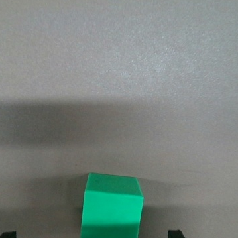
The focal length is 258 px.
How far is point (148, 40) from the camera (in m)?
0.158
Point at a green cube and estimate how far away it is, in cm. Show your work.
Position in the image: (111, 209)
Edges: (82, 208), (141, 214)
Size in pixels = √((141 - 82)² + (214 - 208)²) = 59 px
Actual size ≈ 3.3 cm
Depth = focal length × actual size / size in pixels = 258 × 3.3 / 59 = 14.4 cm
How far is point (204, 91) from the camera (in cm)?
16.4
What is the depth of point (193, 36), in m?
0.157
